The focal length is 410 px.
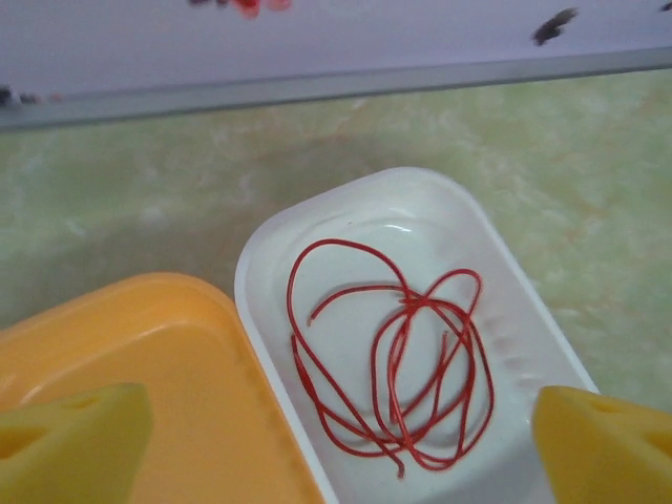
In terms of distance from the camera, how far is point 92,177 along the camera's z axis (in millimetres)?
298

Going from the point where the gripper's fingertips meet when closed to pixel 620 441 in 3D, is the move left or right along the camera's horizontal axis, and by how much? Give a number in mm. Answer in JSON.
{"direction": "right", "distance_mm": 46}

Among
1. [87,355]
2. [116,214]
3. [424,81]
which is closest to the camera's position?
[87,355]

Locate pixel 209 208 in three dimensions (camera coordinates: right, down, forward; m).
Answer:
(-0.093, -0.032, 0.304)

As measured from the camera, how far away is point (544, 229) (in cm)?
34.2

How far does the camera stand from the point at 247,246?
0.228m

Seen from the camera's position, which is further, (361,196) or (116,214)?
(116,214)

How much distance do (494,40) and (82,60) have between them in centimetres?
35.3

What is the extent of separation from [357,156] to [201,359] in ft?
0.636

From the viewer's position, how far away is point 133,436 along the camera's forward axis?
8.9 centimetres

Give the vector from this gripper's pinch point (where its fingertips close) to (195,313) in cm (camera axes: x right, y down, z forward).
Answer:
(-8.9, 0.9, 16.4)

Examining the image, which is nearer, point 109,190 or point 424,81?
point 109,190

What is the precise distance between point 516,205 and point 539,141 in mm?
73

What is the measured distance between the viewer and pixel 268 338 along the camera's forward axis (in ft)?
0.886

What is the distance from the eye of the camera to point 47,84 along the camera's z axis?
0.316 meters

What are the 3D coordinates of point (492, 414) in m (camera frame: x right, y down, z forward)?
(0.109, 0.113, 0.284)

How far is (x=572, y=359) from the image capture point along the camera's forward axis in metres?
0.240

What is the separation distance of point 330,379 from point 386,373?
3.9 cm

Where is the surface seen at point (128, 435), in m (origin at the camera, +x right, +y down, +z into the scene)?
(-0.044, 0.039, 0.087)

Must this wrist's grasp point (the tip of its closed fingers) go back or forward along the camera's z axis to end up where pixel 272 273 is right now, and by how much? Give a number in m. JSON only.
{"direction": "forward", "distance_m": 0.179}

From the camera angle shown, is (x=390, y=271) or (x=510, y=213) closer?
(x=390, y=271)

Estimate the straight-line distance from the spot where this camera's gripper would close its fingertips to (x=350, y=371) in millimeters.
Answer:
189

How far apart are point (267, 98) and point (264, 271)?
0.560ft

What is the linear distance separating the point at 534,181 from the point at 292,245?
22.7cm

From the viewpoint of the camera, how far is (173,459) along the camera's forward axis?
0.807 ft

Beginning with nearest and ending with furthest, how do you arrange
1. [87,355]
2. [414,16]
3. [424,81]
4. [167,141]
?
[87,355] < [167,141] < [414,16] < [424,81]

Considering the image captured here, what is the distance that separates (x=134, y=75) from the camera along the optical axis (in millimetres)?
327
